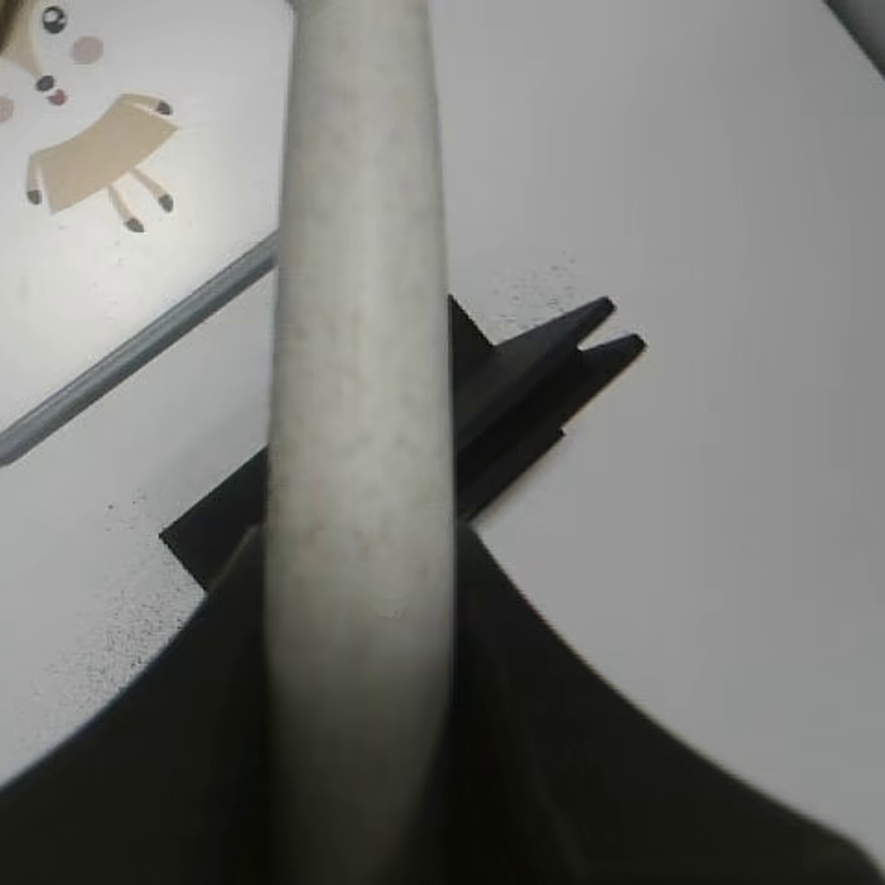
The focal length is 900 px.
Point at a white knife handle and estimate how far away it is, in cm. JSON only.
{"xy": [362, 483], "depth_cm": 9.0}
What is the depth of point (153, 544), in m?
0.353
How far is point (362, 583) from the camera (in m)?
0.088
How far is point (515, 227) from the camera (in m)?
0.384
